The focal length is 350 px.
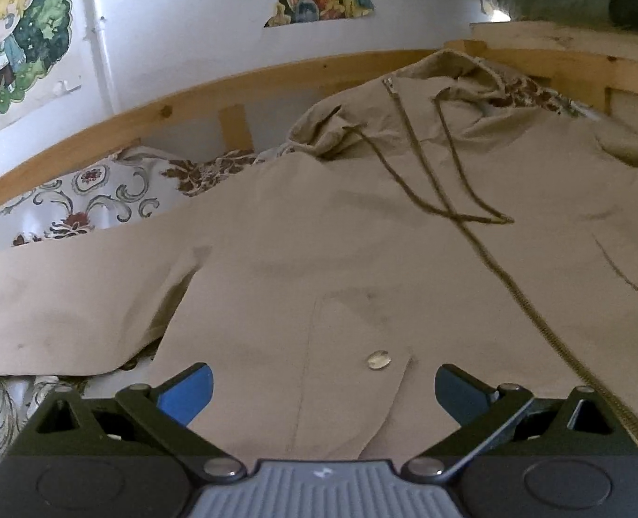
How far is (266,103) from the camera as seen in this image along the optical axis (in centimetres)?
57.8

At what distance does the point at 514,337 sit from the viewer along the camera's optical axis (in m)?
0.205

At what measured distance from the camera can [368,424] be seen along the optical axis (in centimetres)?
17.0

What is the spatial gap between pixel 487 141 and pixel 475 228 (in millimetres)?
157

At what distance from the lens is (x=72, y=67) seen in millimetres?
457

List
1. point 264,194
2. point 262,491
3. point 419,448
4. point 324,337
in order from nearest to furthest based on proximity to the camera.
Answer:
point 262,491 < point 419,448 < point 324,337 < point 264,194

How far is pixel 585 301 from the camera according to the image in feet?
0.692

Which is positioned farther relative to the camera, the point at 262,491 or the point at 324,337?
the point at 324,337

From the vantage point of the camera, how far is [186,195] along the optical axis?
48.7 cm

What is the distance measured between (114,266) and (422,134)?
1.338 feet

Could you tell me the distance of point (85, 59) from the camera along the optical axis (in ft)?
1.513

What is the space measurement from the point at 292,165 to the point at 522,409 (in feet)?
1.299

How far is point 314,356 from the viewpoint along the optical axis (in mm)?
224

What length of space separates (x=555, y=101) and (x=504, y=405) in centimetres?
60.7

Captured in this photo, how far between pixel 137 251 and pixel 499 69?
65.4cm

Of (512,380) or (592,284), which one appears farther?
(592,284)

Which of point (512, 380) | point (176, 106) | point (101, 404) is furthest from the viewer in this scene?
point (176, 106)

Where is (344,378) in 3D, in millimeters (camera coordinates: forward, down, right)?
(203, 73, 15)

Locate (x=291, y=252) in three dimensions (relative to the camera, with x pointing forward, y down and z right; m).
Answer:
(0.340, -0.006, -0.027)

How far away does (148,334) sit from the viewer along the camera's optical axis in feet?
0.869

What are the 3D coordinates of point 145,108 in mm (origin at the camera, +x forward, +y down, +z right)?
(501, -261, -294)

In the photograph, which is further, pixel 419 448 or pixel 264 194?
pixel 264 194

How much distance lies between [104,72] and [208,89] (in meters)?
0.223
